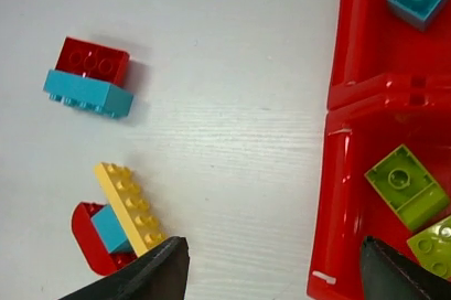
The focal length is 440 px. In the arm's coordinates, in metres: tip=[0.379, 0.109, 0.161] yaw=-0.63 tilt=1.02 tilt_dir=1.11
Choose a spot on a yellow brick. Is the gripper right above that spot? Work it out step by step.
Yellow brick: at (139, 223)
Spot straight below the gripper: (327, 247)
Error right in the picture ~ -0.140 m
Error up in the picture ~ 0.018 m
Picture right, in the arm's axes = (cos(yaw), sin(yaw)) = (cos(-0.63), sin(-0.63)) = (0.808, -0.589)
Picture up, in the arm's axes = (-sin(yaw), cos(yaw)) = (0.589, 0.808)
Move = error right * picture right + error up * picture up = -0.140 * (0.808, -0.589) + 0.018 * (0.589, 0.808) = (-0.103, 0.097) m
Goal = tip + move = (0.379, 0.109) + (-0.103, 0.097) = (0.276, 0.206) m
Length of the move = sqrt((-0.103)**2 + 0.097**2) = 0.141 m
Lined up (within 0.02 m)? 0.141 >= 0.02, so no
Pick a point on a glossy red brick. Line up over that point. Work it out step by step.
Glossy red brick: at (85, 60)
Spot straight below the gripper: (327, 247)
Error right in the picture ~ -0.200 m
Error up in the picture ~ 0.154 m
Picture right, in the arm's axes = (cos(yaw), sin(yaw)) = (cos(-0.63), sin(-0.63)) = (0.808, -0.589)
Picture up, in the arm's axes = (-sin(yaw), cos(yaw)) = (0.589, 0.808)
Move = error right * picture right + error up * picture up = -0.200 * (0.808, -0.589) + 0.154 * (0.589, 0.808) = (-0.071, 0.242) m
Goal = tip + move = (0.379, 0.109) + (-0.071, 0.242) = (0.308, 0.351) m
Length of the move = sqrt((-0.071)**2 + 0.242**2) = 0.252 m
Lined up already (within 0.02 m)? 0.252 >= 0.02, so no
